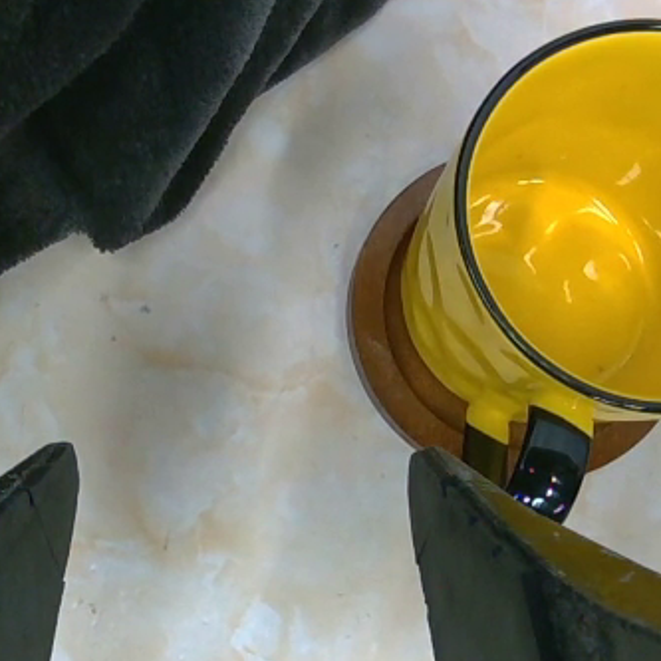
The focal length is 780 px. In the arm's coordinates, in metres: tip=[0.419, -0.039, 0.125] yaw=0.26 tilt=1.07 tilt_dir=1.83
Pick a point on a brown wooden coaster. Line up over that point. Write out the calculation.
Brown wooden coaster: at (423, 411)
Going straight down, the gripper lands at: (248, 490)
Gap right in the image ~ 0.055 m
Gap up in the image ~ 0.025 m
Image right, in the arm's axes = (cos(yaw), sin(yaw)) = (cos(0.26), sin(0.26)) = (0.966, 0.257)
Image up, in the arm's axes = (-sin(yaw), cos(yaw)) = (-0.257, 0.966)
Move = gap right * image right + gap up * image up = 0.055 * (0.966, 0.257) + 0.025 * (-0.257, 0.966) = (0.047, 0.038) m
New position = tip + move = (0.419, -0.039) + (0.047, 0.038) = (0.466, -0.001) m
Length of the move = sqrt(0.047**2 + 0.038**2) = 0.060 m
Lined up before the move (within 0.02 m)? 0.060 >= 0.02, so no
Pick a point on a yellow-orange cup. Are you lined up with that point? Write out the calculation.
Yellow-orange cup: at (636, 243)
Going straight down, the gripper lands at: (248, 490)
Gap right in the image ~ 0.120 m
Gap up in the image ~ 0.076 m
Image right, in the arm's axes = (cos(yaw), sin(yaw)) = (cos(0.26), sin(0.26)) = (0.966, 0.257)
Image up, in the arm's axes = (-sin(yaw), cos(yaw)) = (-0.257, 0.966)
Move = gap right * image right + gap up * image up = 0.120 * (0.966, 0.257) + 0.076 * (-0.257, 0.966) = (0.096, 0.104) m
New position = tip + move = (0.419, -0.039) + (0.096, 0.104) = (0.515, 0.065) m
Length of the move = sqrt(0.096**2 + 0.104**2) = 0.142 m
Lined up (within 0.02 m)? 0.142 >= 0.02, so no
